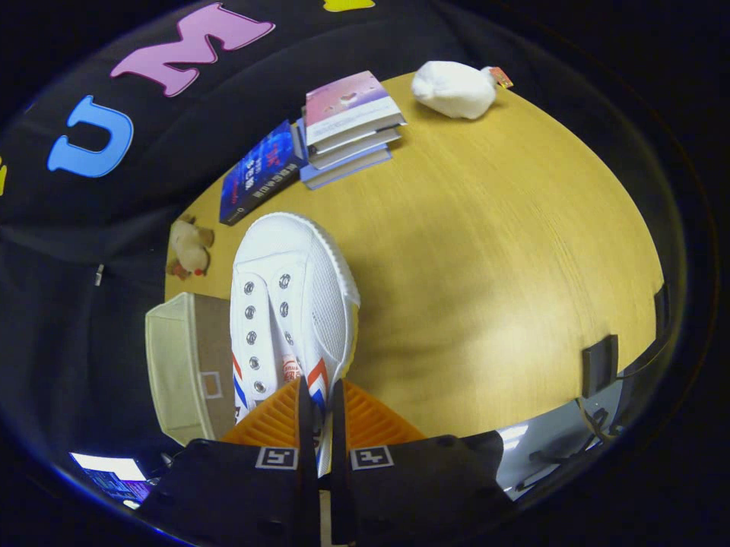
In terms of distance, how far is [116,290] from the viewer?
693 mm

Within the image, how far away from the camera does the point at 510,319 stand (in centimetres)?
26.3

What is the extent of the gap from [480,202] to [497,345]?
0.211 metres

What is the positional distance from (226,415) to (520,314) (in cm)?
38.3

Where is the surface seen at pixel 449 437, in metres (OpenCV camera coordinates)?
(0.033, 0.066, 0.067)

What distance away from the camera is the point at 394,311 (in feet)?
1.064

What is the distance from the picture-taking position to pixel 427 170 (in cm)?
34.8

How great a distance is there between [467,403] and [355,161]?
0.438 metres

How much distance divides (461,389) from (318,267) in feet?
0.842

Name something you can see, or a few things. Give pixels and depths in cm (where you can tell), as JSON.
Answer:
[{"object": "blue book", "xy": [257, 175], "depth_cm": 43.4}, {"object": "beige fabric storage box", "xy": [185, 365]}, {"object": "white canvas shoe", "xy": [291, 304], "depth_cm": 13.8}, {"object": "black clamp", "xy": [599, 365]}, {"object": "wooden table", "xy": [485, 251], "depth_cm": 29.1}, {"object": "small duck toy", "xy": [190, 247], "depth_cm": 50.6}]

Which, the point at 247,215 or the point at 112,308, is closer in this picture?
the point at 247,215

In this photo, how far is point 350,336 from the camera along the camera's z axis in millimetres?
137

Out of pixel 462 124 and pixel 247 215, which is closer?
pixel 462 124

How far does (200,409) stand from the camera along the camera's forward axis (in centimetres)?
19.3

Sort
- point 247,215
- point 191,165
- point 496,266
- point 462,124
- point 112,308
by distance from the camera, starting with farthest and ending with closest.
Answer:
1. point 112,308
2. point 191,165
3. point 247,215
4. point 462,124
5. point 496,266

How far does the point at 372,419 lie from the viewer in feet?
0.301

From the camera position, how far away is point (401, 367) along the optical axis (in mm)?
299

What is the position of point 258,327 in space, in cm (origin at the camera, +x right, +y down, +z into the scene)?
(-6.3, 3.8, 13.8)
